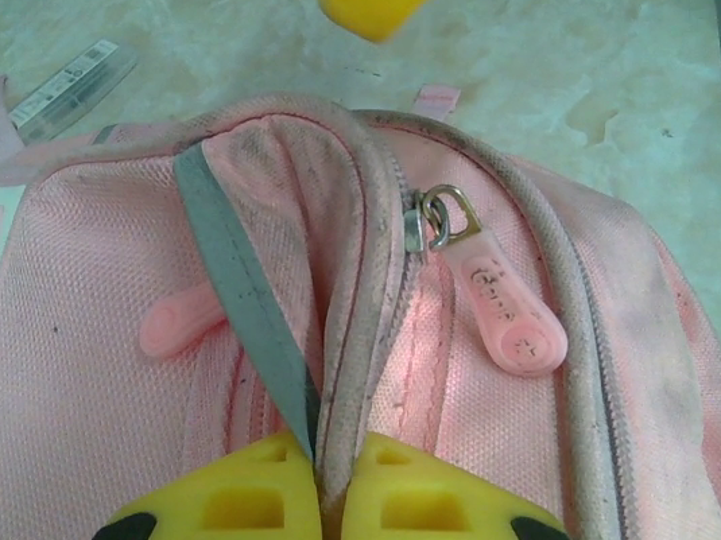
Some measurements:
Question: Compare the depth of the grey strip at column 236, row 290 and pixel column 19, row 287; which is closer to the camera?
Answer: The grey strip at column 236, row 290

Question: Compare the depth of pixel column 620, row 92 and pixel column 35, row 361; which is closer to the camera?
Answer: Pixel column 35, row 361

Question: Compare the depth of pixel column 295, row 0 and pixel column 345, row 191; which is closer to the camera?
Answer: Pixel column 345, row 191

Question: Compare the depth of pixel column 271, row 135 and pixel column 651, row 191; which is closer to the camera?
Answer: Pixel column 271, row 135

Question: Estimate how far the grey strip at column 236, row 290 lies from pixel column 345, row 191 in the physical scene. [inches]
Answer: 1.0 inches

